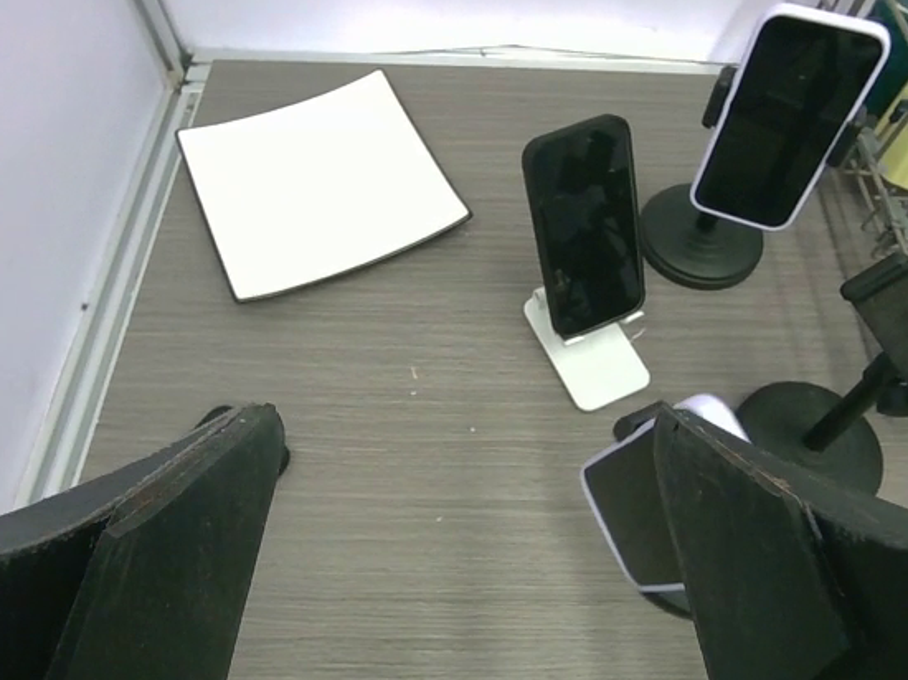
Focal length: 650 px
1. Scanning the picture left to right like English text, which would you reach first, the black phone at pixel (x=580, y=179) or the edge-on lavender phone at pixel (x=811, y=66)?
the black phone
2. A curtain drawn sideways across the camera's view hides the edge-on lavender phone at pixel (x=811, y=66) sooner than the black phone at pixel (x=580, y=179). Was it drawn from the left or right?
right
